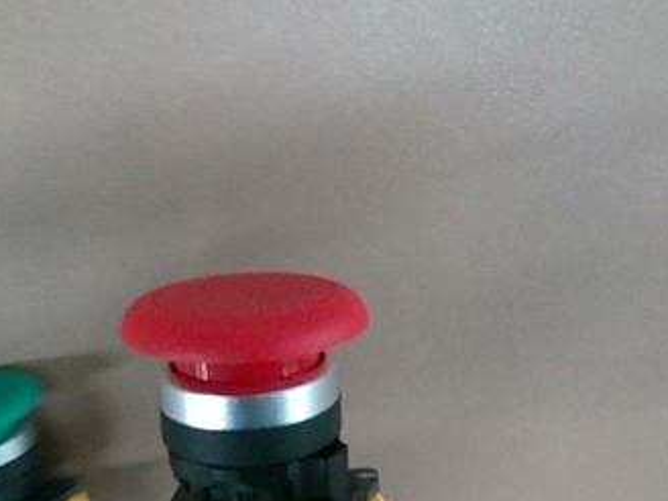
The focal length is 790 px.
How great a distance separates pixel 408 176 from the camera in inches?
8.66

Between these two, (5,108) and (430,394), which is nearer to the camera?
(5,108)

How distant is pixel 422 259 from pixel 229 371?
4.35 inches

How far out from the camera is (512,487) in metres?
0.24

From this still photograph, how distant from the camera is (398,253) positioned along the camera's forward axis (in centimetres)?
22.5

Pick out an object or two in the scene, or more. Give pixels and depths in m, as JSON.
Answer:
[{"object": "red button", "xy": [249, 444], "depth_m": 0.122}]

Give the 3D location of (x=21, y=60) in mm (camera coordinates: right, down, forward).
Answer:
(-82, -50, 210)

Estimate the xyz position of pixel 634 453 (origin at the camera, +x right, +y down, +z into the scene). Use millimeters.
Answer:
(94, 63, 241)

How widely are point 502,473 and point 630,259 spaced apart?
76 mm

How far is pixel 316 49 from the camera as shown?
0.21 metres

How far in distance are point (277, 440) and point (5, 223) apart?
0.435 feet

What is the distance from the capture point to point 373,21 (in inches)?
8.29

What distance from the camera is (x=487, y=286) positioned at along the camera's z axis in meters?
0.23

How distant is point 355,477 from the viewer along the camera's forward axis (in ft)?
0.49

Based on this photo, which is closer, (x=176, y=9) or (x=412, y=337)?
(x=176, y=9)

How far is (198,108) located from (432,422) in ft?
0.37

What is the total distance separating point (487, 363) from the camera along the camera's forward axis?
0.23 metres
